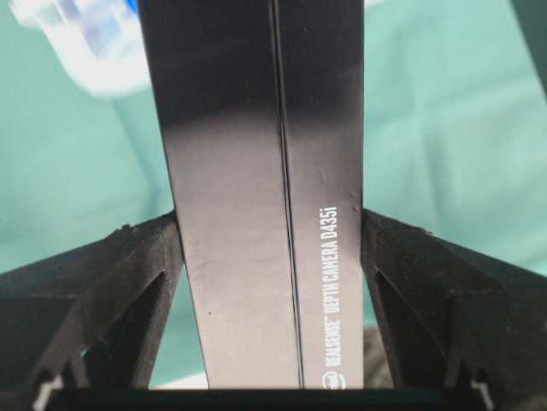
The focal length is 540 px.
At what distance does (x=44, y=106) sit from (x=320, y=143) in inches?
15.36

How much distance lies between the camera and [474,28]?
46.8 centimetres

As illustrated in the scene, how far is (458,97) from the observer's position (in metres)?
0.496

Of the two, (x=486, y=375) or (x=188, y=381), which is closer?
(x=486, y=375)

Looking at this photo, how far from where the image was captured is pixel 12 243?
0.529 meters

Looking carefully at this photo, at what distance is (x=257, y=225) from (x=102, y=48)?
227 millimetres

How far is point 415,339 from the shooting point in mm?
127

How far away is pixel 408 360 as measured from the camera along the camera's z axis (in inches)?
4.96

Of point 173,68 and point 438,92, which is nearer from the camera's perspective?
point 173,68

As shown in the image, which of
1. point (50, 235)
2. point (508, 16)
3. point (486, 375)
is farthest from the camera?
point (50, 235)

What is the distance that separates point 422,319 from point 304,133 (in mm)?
57

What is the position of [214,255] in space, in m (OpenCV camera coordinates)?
(-0.014, 0.016, 0.157)

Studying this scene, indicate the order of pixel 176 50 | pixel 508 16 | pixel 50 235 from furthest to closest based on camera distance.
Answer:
pixel 50 235
pixel 508 16
pixel 176 50

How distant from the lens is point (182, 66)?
134 millimetres

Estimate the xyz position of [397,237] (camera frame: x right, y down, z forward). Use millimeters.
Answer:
(31, 9, 129)

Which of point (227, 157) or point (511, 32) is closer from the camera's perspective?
point (227, 157)

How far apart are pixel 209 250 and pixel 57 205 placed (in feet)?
1.313

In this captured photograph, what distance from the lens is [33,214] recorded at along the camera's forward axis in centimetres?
51.6

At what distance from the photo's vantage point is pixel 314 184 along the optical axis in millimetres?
149

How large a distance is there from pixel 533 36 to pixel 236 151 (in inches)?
16.96

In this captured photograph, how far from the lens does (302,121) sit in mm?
142

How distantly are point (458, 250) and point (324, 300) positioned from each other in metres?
0.056

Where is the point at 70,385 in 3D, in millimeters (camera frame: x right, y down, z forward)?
(-34, 32, 94)
